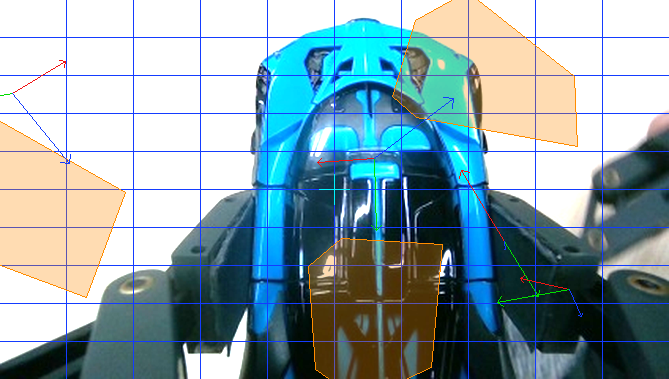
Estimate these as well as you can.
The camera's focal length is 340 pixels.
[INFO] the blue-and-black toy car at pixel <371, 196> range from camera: 79mm
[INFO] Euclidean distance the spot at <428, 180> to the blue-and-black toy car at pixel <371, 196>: 14mm
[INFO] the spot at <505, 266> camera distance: 78mm
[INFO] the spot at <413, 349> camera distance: 76mm
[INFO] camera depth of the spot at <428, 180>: 81mm
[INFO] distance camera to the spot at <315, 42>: 96mm
